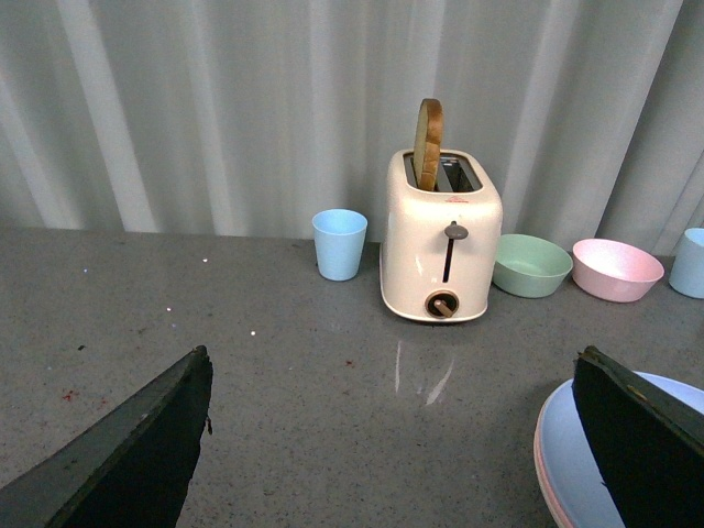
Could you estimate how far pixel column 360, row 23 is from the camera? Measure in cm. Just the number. 59
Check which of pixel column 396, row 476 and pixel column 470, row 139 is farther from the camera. pixel column 470, row 139
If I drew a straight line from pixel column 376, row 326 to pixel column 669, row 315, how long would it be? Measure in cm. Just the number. 41
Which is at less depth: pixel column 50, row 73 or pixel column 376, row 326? pixel column 376, row 326
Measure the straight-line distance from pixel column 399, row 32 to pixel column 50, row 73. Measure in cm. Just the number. 51
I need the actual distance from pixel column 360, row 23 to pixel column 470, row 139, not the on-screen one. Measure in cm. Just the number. 23
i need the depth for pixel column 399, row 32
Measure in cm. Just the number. 59
